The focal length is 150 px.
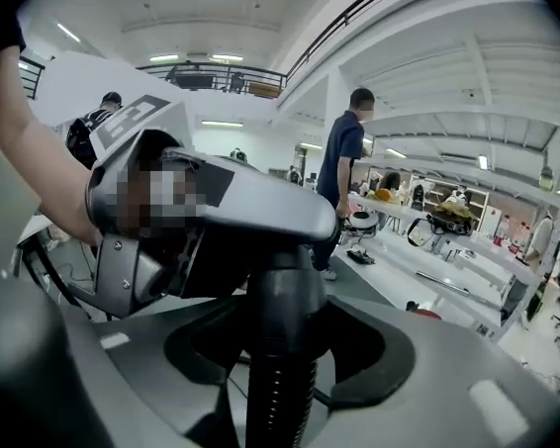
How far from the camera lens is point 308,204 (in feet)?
0.226

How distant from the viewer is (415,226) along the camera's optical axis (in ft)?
2.814

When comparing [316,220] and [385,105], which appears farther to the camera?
[385,105]

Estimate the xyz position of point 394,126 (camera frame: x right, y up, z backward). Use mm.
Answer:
(1142, 992, -1102)

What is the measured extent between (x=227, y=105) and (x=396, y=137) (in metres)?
3.805

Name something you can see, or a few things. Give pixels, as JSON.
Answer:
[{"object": "ribbed black hose", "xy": [278, 400]}]

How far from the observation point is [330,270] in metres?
1.461

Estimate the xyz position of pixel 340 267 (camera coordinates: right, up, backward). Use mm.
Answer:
(662, -480, -1526)

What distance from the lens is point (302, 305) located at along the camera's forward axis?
80 mm

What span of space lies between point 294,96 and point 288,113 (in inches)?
29.14

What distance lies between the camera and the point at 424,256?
106.4 centimetres

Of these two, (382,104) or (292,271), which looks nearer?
(292,271)

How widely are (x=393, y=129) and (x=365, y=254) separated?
162.9 centimetres

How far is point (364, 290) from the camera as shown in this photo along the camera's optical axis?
1184 mm

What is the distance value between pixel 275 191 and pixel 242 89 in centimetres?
478.4

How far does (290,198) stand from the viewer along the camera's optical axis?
66mm

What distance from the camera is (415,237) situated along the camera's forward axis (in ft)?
2.789

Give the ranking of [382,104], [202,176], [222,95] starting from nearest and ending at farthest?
[202,176] < [382,104] < [222,95]
